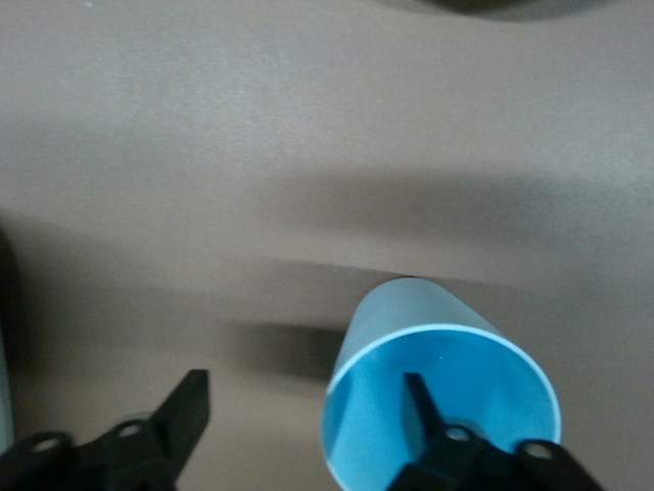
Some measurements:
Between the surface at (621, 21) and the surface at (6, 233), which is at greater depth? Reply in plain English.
The surface at (6, 233), by depth.
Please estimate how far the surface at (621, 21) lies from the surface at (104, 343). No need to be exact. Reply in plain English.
Close to 299 millimetres.
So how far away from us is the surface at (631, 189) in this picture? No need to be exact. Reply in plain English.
Around 185 millimetres.
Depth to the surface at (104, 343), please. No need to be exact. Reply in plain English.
It's about 222 millimetres away.
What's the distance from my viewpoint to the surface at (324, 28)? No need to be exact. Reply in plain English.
Around 177 millimetres.
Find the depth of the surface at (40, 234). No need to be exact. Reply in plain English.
I'd say 209 millimetres.
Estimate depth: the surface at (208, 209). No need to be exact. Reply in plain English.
Depth: 200 millimetres.
